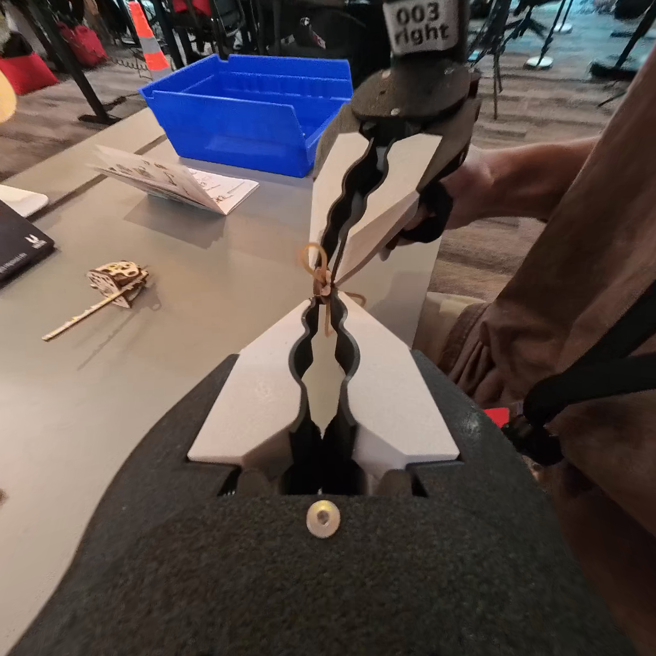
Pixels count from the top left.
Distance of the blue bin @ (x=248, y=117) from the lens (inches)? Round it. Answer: 16
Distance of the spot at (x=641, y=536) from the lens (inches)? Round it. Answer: 5
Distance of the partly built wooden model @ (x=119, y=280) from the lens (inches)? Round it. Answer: 12
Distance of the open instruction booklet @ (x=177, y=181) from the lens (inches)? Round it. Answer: 14
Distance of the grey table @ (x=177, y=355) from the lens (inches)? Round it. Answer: 11
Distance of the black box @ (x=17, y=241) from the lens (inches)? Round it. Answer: 14
